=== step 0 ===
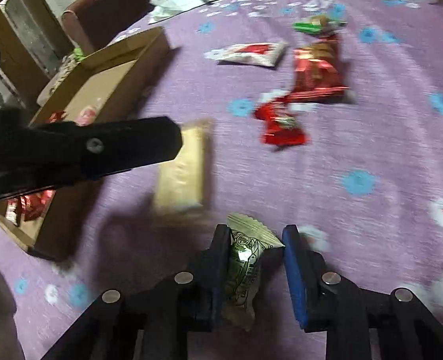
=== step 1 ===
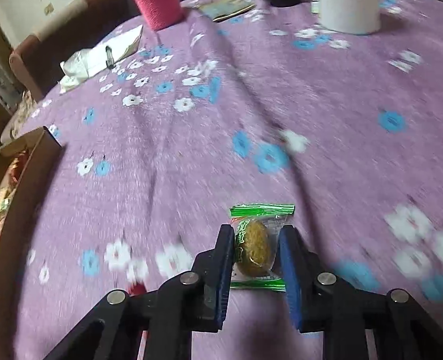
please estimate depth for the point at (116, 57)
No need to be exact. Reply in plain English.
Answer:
The depth is 369 millimetres.
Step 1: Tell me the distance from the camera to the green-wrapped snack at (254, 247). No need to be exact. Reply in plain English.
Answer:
Roughly 111 millimetres.
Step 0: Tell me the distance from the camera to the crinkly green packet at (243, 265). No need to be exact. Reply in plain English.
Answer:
Approximately 105 millimetres.
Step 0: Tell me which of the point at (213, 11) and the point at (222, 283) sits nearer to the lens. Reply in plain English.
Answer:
The point at (222, 283).
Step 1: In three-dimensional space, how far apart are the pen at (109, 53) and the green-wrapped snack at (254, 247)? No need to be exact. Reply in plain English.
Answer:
That's roughly 467 millimetres.
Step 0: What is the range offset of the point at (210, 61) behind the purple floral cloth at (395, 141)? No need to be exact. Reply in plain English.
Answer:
About 117 millimetres.
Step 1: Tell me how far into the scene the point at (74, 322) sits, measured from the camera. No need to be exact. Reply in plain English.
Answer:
Its depth is about 137 millimetres.
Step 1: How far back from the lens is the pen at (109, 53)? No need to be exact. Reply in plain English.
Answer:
It's about 397 millimetres away.
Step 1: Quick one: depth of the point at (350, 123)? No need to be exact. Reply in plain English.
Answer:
Estimated at 156 millimetres.
